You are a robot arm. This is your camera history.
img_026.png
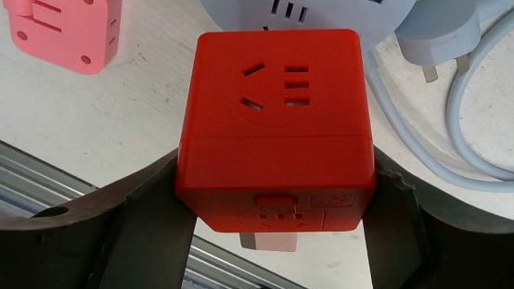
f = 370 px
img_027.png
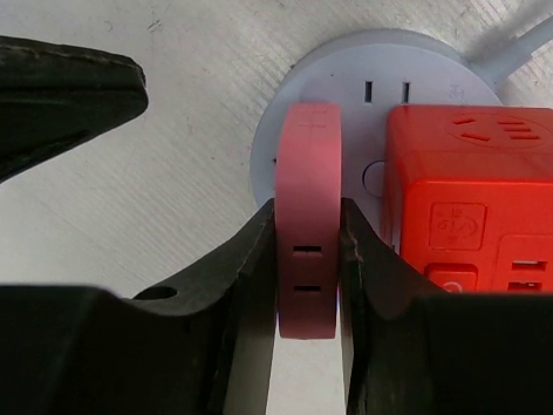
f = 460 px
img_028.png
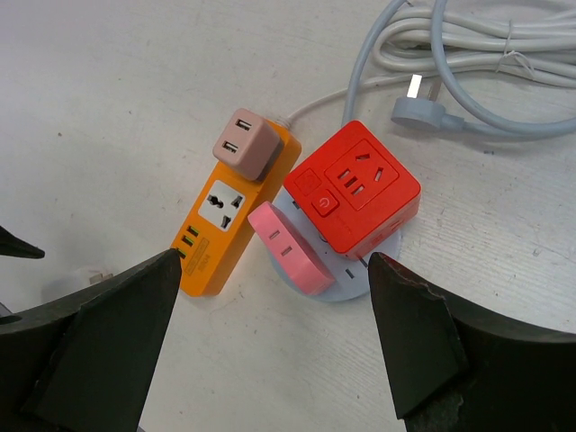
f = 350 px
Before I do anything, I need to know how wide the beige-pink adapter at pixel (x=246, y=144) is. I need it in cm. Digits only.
4.4
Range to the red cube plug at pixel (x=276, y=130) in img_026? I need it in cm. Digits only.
10.9
